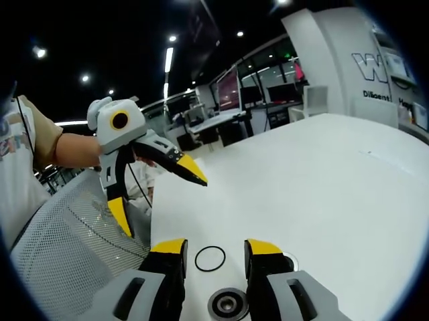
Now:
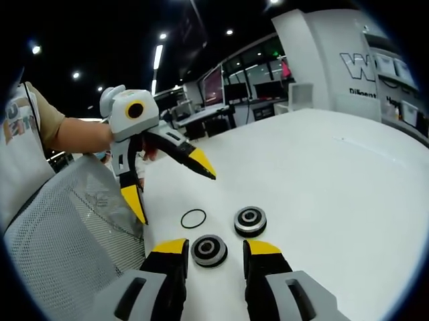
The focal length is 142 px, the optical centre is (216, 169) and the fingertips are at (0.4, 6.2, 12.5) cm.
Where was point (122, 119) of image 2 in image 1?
[108, 130]
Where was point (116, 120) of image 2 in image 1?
[102, 132]
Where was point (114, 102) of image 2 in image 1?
[99, 114]
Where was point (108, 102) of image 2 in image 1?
[95, 114]
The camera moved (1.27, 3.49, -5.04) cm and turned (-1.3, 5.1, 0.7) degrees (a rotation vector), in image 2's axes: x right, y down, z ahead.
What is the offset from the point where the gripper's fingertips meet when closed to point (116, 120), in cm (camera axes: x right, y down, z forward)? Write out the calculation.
Match in image 1: (102, 132)
Lens distortion: significant, but it mostly cancels in the depth
Corrected for the turn = (102, 132) rotated by (1.3, -5.1, -0.7) degrees = (78, 127)
Disparity in x = 78 - 116 = -38 px
Pixels from centre = 78 - 216 = -138 px
Depth = (focal length * move right - pixels from centre * move ahead) / disparity = (142 * 1.27 - (-138) * (-5.04)) / (-38) = (180.34 - 695.52) / (-38) = -515.18 / (-38) = 13.6 cm
Right of the camera ~ -12.4 cm
Down from the camera ~ -6.1 cm
Offset = (right, down, depth) - fingertips = (-12.4, -6.1, 13.6) - (0.4, 6.2, 12.5) = (-12.8, -12.3, 1.1) cm
If I closed now, would that point be between the fingertips? no
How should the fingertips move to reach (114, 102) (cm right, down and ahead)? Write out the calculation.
Match in image 1: (99, 114)
Lens distortion: significant, but it mostly cancels in the depth
Corrected for the turn = (99, 114) rotated by (1.3, -5.1, -0.7) degrees = (74, 107)
Disparity in x = 74 - 114 = -40 px
Pixels from centre = 74 - 216 = -142 px
Depth = (focal length * move right - pixels from centre * move ahead) / disparity = (142 * 1.27 - (-142) * (-5.04)) / (-40) = (180.34 - 715.68) / (-40) = -535.34 / (-40) = 13.4 cm
Right of the camera ~ -13.2 cm
Down from the camera ~ -8.8 cm
Offset = (right, down, depth) - fingertips = (-13.2, -8.8, 13.4) - (0.4, 6.2, 12.5) = (-13.6, -15.0, 0.9) cm
If I closed now, would that point be between the fingertips? no
